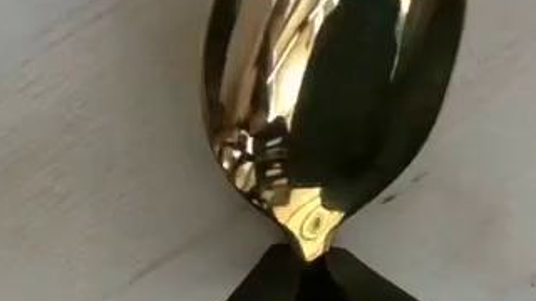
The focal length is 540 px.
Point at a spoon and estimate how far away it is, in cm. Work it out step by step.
Location: (334, 27)
Opposite edges: (203, 66), (451, 66)
Apparent span = 451 - 203 = 248 px
True span ≈ 4.1 cm
Depth = focal length · true span / apparent span = 540 · 4.1 / 248 = 8.9 cm
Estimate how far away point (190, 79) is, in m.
0.093
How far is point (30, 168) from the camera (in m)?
0.095
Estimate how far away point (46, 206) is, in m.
0.098
